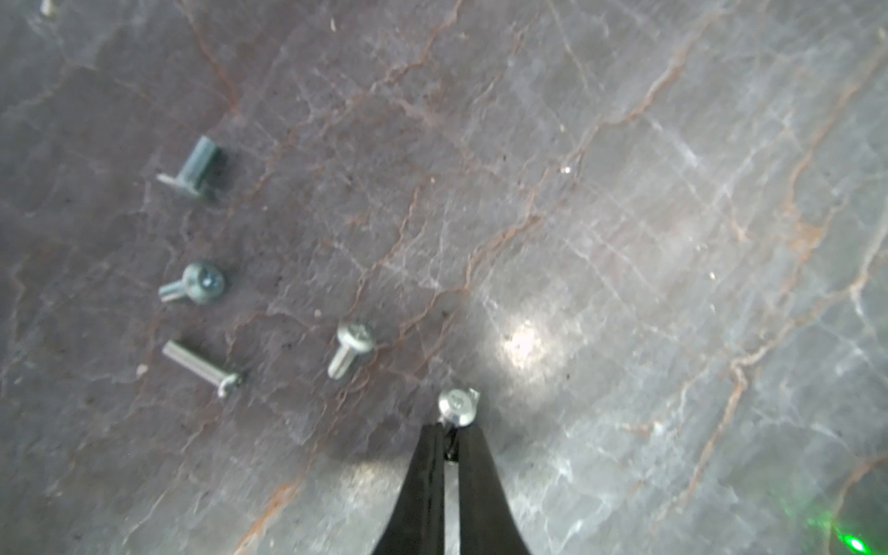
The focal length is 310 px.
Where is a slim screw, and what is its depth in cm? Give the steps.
Position in the image: (226, 380)
Opposite edges: (170, 340), (233, 389)
Size in pixels = sqrt((233 - 170)^2 + (389 - 340)^2) = 80 px
True size ≈ 2.3 cm
Depth = focal length * true size / size in pixels = 310 * 2.3 / 80 = 8.9 cm
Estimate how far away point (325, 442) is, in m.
0.10
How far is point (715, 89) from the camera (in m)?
0.10
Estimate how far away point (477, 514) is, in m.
0.06
